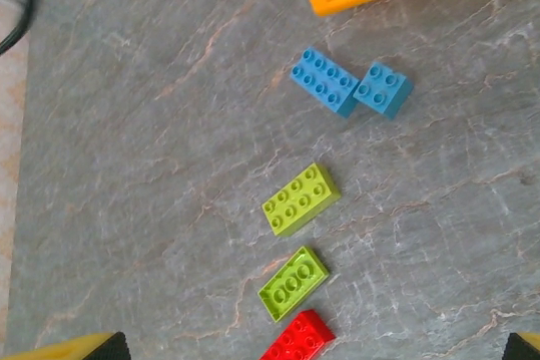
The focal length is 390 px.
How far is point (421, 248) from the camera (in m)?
0.288
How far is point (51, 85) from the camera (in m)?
0.628
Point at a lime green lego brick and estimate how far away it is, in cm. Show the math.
Pixel: (311, 192)
Edge pixels: (269, 223), (330, 177)
Apparent span = sqrt((330 - 269)**2 + (223 - 177)**2) = 76 px
True span ~ 6.6 cm
Depth = focal length * true span / apparent span = 390 * 6.6 / 76 = 33.9 cm
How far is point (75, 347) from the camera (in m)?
0.081
